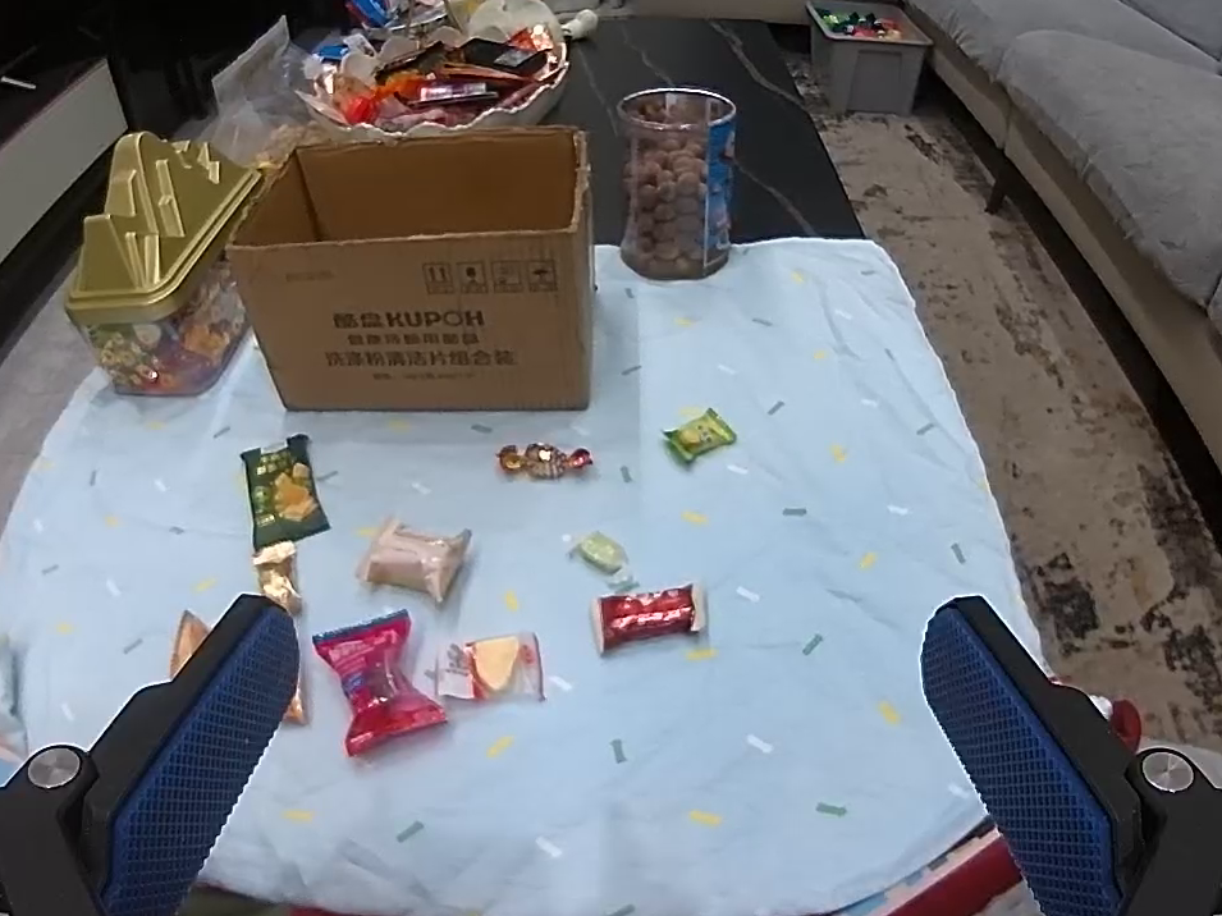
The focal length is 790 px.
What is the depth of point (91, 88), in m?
1.487
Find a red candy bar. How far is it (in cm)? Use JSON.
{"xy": [673, 610], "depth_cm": 41.5}
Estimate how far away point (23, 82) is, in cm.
145.9
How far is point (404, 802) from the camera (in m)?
0.347
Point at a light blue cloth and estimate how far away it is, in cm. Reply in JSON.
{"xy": [779, 773], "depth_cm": 35.4}
